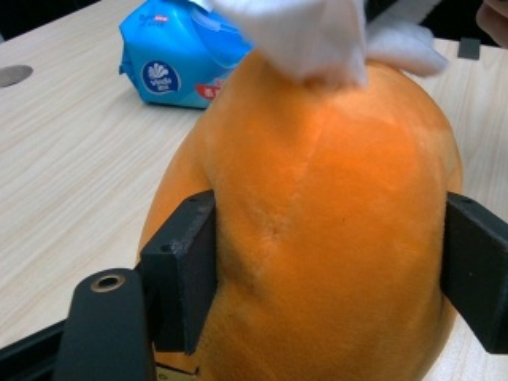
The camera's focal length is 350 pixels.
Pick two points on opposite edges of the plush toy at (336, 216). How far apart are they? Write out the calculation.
Physical span ≈ 8.2 cm
Edge pixels: (153, 206), (443, 223)
Apparent span = √((443 − 153)² + (223 − 206)²) = 290 px
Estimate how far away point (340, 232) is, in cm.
7.3
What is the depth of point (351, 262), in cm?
7.3
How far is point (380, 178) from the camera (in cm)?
7.4
